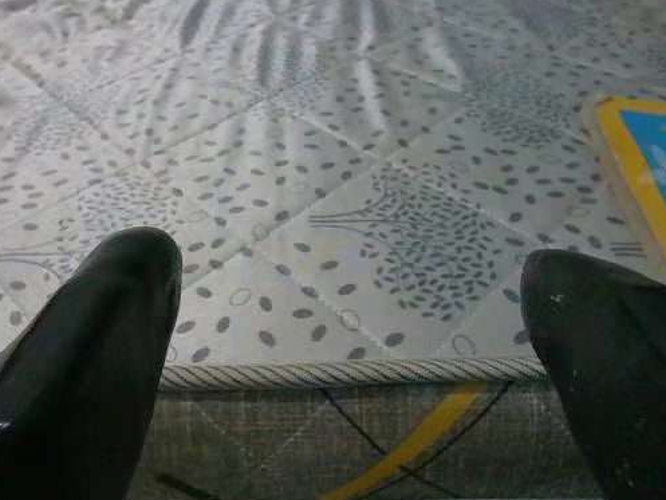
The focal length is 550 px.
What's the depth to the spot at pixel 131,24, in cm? Somewhere near 46.9 centimetres.
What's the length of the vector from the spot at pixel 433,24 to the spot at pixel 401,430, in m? roughly 0.359 metres
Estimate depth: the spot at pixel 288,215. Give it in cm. Looks like 29.1 centimetres.
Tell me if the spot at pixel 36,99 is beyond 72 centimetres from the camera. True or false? False.
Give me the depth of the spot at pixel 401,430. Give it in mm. Close to 228 millimetres.
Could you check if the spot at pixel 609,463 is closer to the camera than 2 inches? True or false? False.
